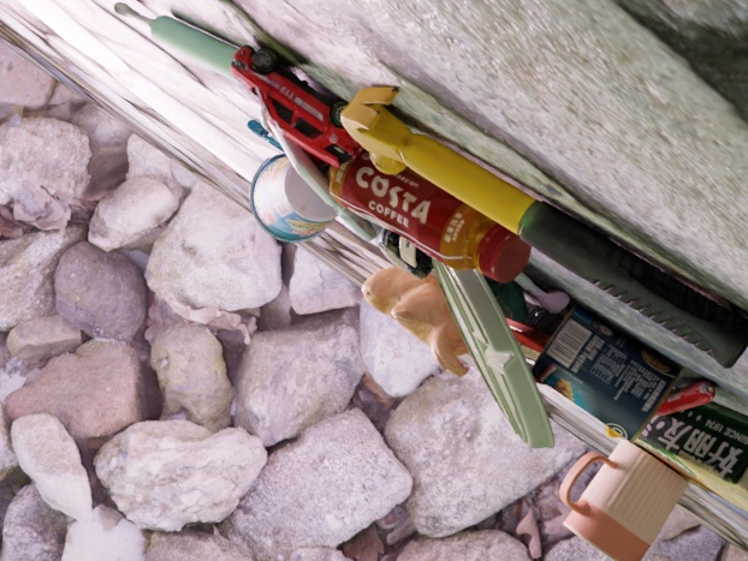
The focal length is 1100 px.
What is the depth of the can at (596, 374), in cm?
97.2
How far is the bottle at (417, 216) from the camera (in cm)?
83.5
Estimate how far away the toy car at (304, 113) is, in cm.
83.0
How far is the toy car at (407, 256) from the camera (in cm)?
111.1
